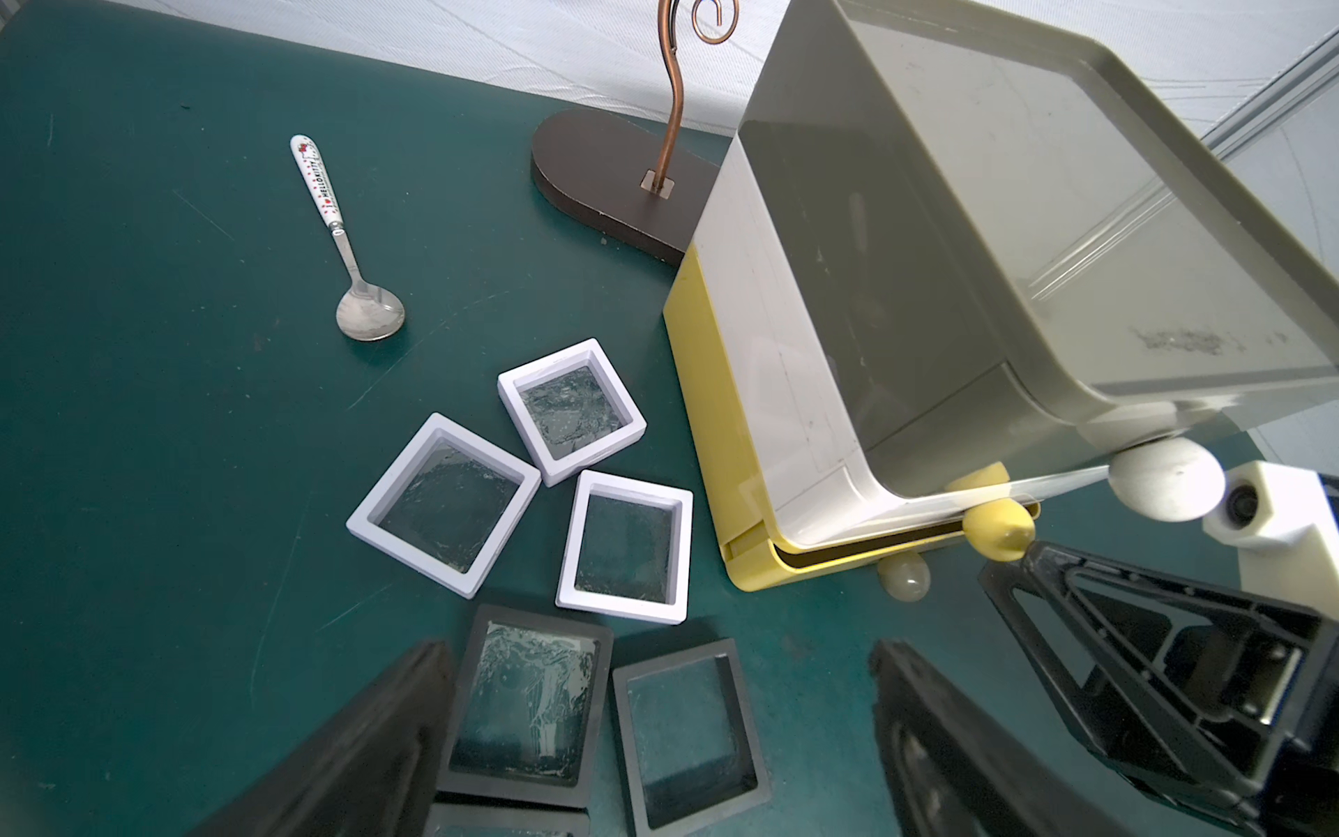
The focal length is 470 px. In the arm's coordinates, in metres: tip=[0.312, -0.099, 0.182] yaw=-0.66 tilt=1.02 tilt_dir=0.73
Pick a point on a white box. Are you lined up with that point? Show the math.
White box: at (439, 434)
Spot straight below the gripper: (571, 688)
Error right in the image: about -0.085 m
Error up in the image: about 0.116 m
Image right, in the arm's axes = (cos(yaw), sin(yaw)) = (cos(-0.66), sin(-0.66)) = (0.790, -0.613)
Image up, in the arm's axes = (-sin(yaw), cos(yaw)) = (0.613, 0.790)
Move = error right * image right + error up * image up = -0.085 * (0.790, -0.613) + 0.116 * (0.613, 0.790) = (0.004, 0.144) m
New position = tip + move = (0.312, -0.099) + (0.004, 0.144) = (0.316, 0.045) m
Length of the move = sqrt(0.004^2 + 0.144^2) = 0.144 m
Lined up (within 0.02 m)? 0.144 >= 0.02, so no
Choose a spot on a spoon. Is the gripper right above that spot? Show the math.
Spoon: at (369, 315)
Spot straight below the gripper: (571, 688)
Error right in the image: about -0.137 m
Error up in the image: about 0.182 m
Image right, in the arm's axes = (cos(yaw), sin(yaw)) = (cos(-0.66), sin(-0.66)) = (0.790, -0.613)
Image up, in the arm's axes = (-sin(yaw), cos(yaw)) = (0.613, 0.790)
Move = error right * image right + error up * image up = -0.137 * (0.790, -0.613) + 0.182 * (0.613, 0.790) = (0.003, 0.228) m
New position = tip + move = (0.312, -0.099) + (0.003, 0.228) = (0.315, 0.129) m
Length of the move = sqrt(0.003^2 + 0.228^2) = 0.228 m
Lined up (within 0.02 m)? 0.228 >= 0.02, so no
